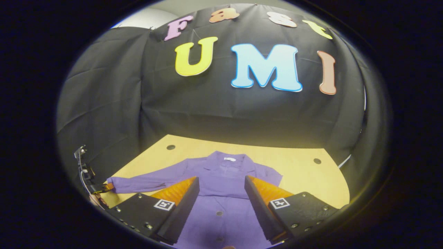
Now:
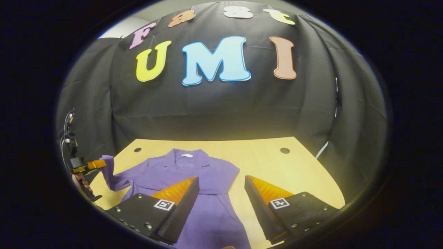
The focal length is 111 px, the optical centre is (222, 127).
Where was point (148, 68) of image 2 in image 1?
[190, 63]
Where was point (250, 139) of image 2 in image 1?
[287, 147]
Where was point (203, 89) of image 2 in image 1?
[253, 93]
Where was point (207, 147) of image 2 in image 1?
[249, 152]
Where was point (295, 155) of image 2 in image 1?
[325, 166]
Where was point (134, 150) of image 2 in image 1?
[167, 148]
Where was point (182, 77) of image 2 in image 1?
[231, 78]
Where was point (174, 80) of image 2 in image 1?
[221, 79]
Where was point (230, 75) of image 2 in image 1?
[282, 84]
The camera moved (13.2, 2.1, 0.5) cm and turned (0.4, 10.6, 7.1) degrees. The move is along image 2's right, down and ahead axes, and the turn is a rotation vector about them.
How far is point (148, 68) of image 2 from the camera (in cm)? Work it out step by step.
Match in image 1: (190, 63)
Lens distortion: too large to triangulate
Depth by eye ≈ 49.3 cm
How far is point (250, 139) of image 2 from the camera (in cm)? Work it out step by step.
Match in image 1: (287, 147)
Lens distortion: too large to triangulate
Depth by eye ≈ 62.6 cm
